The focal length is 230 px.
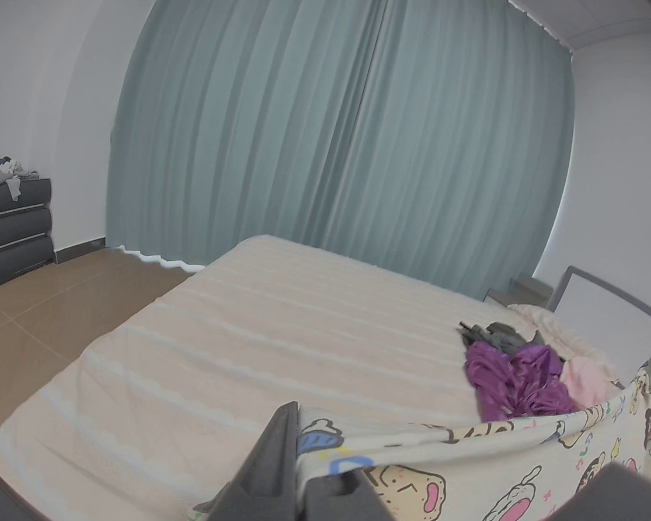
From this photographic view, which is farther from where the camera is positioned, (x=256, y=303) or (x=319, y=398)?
(x=256, y=303)

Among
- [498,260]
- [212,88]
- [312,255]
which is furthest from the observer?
[498,260]

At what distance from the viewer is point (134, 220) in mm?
1296

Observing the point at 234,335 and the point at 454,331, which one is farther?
the point at 454,331

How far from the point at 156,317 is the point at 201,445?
0.22 m

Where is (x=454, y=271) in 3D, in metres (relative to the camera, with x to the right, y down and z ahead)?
(0.868, 0.056, 1.438)

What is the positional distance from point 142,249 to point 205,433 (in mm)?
1748

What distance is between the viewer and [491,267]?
1.47 m

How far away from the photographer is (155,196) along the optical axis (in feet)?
4.16

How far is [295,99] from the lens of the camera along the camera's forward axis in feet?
3.78

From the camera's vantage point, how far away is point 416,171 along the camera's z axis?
4.161 feet

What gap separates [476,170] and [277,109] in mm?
1241

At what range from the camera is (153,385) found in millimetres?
178

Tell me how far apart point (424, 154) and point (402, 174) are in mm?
186

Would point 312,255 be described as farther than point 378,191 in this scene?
No

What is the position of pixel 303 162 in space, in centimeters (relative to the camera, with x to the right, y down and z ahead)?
(-11.5, -56.1, 124.7)

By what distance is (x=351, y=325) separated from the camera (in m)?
0.45

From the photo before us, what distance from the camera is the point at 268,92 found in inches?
44.71

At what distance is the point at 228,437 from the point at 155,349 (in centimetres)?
15.6

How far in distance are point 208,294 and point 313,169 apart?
105.2 centimetres

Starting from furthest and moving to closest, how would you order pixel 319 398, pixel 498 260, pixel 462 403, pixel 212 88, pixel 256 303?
pixel 498 260 > pixel 212 88 > pixel 256 303 > pixel 462 403 > pixel 319 398

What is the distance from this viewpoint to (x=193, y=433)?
0.15 meters

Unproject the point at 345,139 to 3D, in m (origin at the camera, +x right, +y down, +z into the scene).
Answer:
(0.121, -0.681, 1.222)
